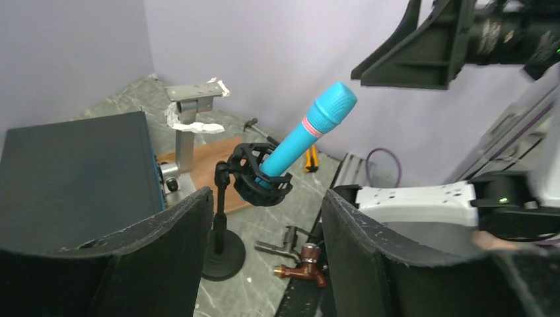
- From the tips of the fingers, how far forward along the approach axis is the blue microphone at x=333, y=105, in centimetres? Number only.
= 19.3
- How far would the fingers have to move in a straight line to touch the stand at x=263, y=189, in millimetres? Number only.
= 240
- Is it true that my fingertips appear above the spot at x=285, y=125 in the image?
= no
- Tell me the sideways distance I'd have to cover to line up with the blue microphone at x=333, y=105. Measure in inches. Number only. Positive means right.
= +2.8
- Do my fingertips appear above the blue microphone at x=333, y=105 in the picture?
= no
